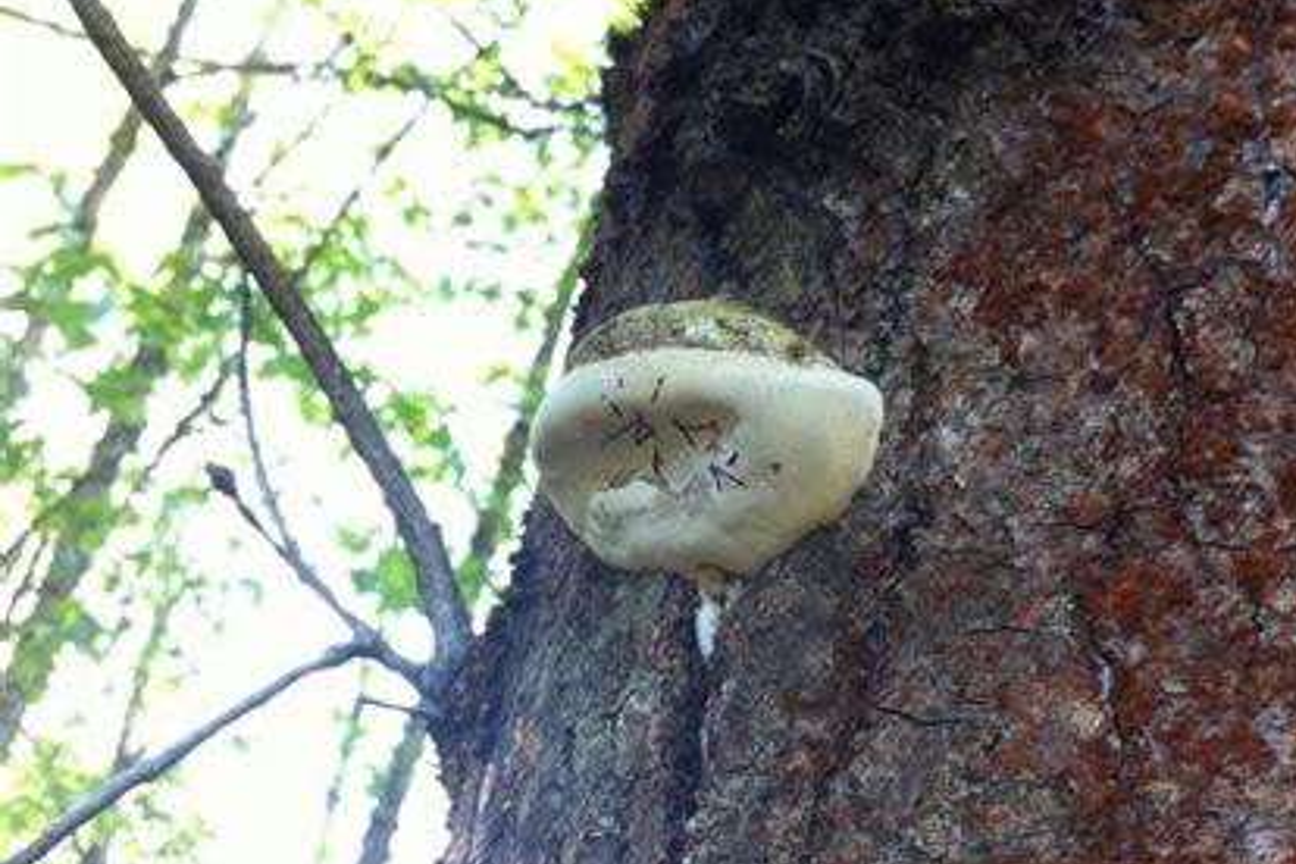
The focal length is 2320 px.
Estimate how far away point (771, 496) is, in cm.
98.6
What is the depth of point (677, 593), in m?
1.03
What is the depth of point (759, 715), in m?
0.96
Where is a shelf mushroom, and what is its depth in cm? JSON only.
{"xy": [702, 442], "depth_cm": 102.9}
